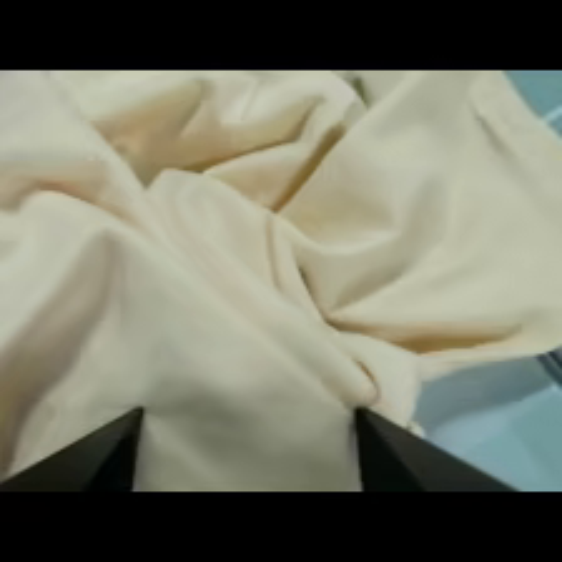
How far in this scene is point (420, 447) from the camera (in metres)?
0.159

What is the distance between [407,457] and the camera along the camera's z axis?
15.4 centimetres

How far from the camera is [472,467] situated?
146 mm

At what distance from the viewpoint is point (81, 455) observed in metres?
0.152

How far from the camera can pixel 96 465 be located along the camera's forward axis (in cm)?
15.0
